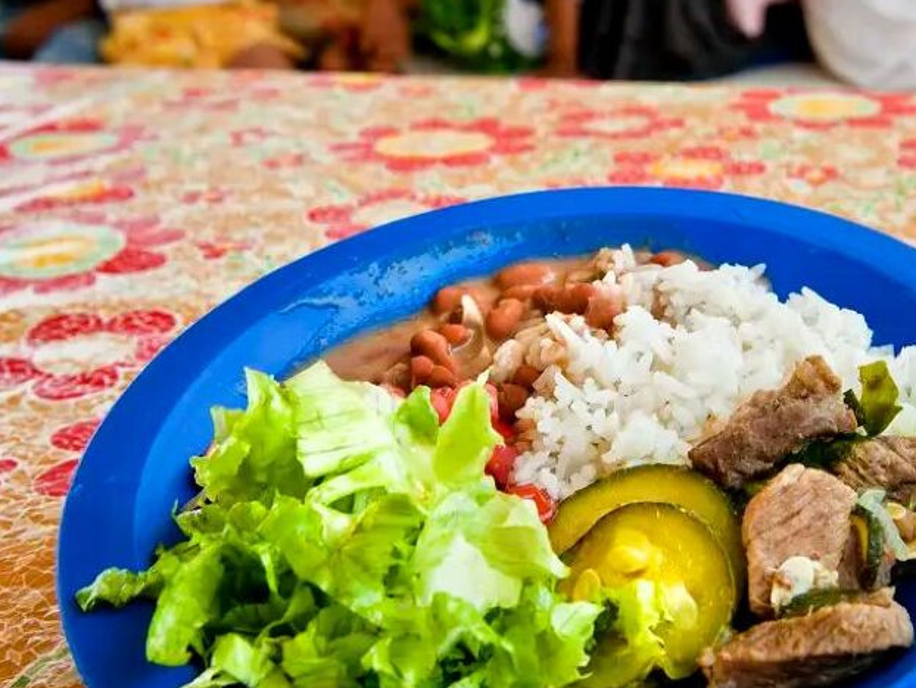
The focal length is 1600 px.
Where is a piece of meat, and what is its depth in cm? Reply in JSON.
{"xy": [795, 660], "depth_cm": 28.8}
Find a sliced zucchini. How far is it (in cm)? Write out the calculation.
Pixel: (648, 494)
Opposite edges: (558, 506), (732, 507)
Span in the image = √((732 − 558)² + (507 − 506)²) = 174 px
Actual span ≈ 3.5 cm
Distance from the camera = focal length × actual span / span in the image = 1600 × 3.5 / 174 = 32.2 cm
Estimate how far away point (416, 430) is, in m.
0.323
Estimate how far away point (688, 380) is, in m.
0.384
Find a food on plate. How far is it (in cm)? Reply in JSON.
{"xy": [636, 545], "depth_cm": 31.0}
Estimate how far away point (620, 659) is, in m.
0.298
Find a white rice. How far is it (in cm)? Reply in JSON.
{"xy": [684, 367], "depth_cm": 38.9}
